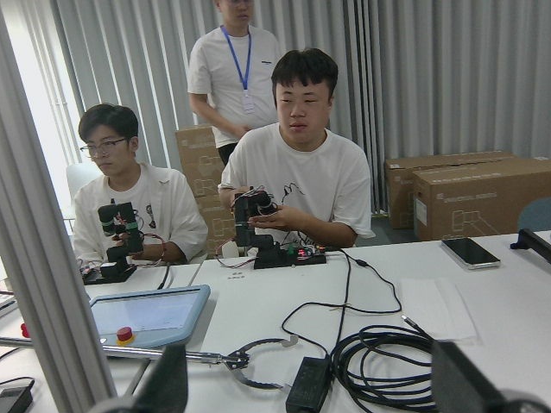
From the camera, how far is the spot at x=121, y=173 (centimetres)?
~146.6 cm.
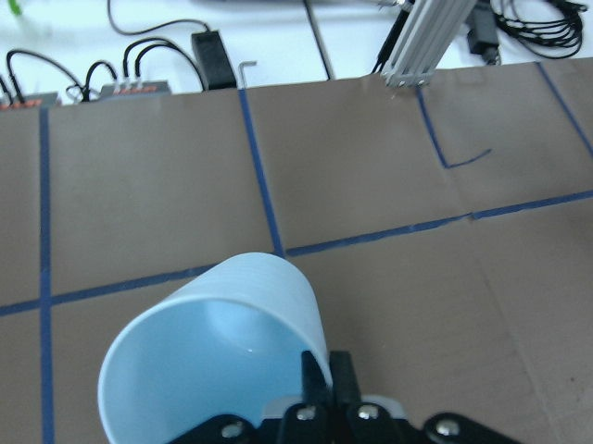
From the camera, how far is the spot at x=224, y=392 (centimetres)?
~18.0 cm.
